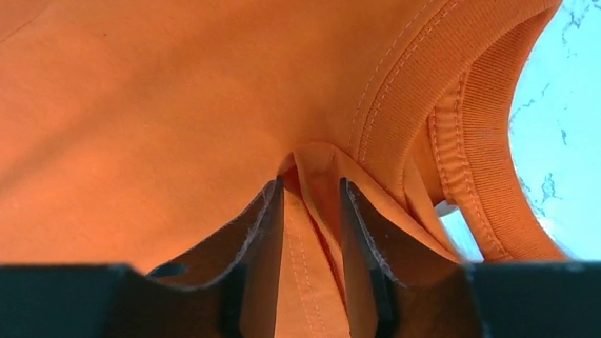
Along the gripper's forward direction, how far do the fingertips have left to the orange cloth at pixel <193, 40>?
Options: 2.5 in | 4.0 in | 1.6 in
1.6 in
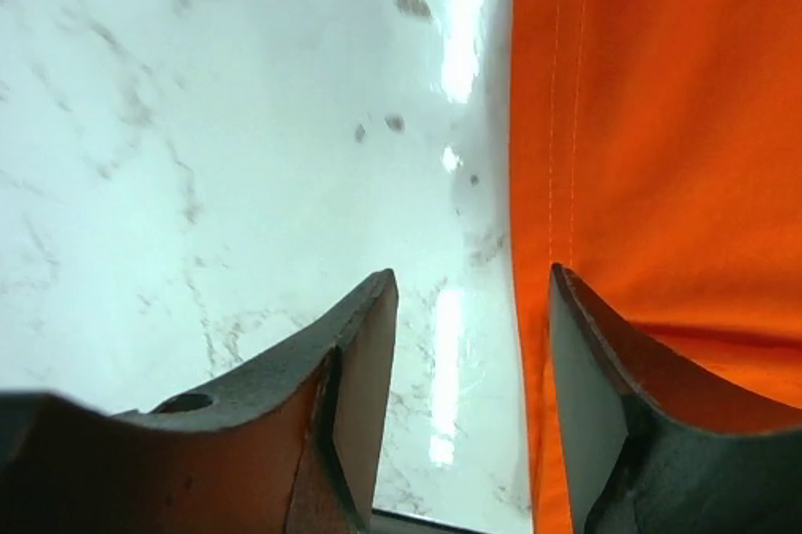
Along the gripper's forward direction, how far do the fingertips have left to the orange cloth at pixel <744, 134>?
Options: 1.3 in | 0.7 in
1.3 in
